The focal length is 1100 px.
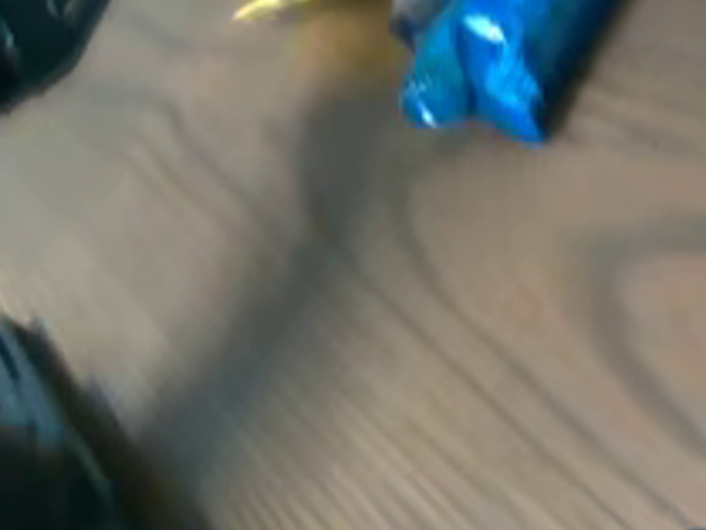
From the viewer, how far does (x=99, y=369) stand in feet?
1.695

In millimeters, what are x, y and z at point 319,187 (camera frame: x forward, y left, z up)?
(459, 16, 32)

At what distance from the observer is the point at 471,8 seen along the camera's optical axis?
0.379 m

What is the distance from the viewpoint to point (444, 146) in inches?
16.22

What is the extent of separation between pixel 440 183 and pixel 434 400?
8.8cm

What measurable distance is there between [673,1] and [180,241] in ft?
0.810

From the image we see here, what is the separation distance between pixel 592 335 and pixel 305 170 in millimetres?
182

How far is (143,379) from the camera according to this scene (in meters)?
0.482

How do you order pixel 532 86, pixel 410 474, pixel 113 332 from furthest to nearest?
pixel 113 332 → pixel 532 86 → pixel 410 474

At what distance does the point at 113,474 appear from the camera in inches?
18.07

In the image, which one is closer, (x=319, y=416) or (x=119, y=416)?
(x=319, y=416)

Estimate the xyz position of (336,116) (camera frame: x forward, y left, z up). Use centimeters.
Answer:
(47.8, 0.9, 6.4)

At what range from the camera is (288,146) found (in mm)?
493

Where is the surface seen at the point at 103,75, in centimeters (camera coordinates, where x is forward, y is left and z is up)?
(72.1, 16.9, 12.8)

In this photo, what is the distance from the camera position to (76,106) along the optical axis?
73.4 centimetres

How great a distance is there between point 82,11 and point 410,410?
0.165 m

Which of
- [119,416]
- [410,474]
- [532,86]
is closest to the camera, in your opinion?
[410,474]

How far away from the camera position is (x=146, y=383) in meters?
0.478

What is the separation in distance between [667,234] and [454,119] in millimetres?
113

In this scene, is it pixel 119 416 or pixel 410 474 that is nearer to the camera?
pixel 410 474

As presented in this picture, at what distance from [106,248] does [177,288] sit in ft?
0.319

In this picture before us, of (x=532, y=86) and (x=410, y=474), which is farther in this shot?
(x=532, y=86)

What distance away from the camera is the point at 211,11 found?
25.09 inches
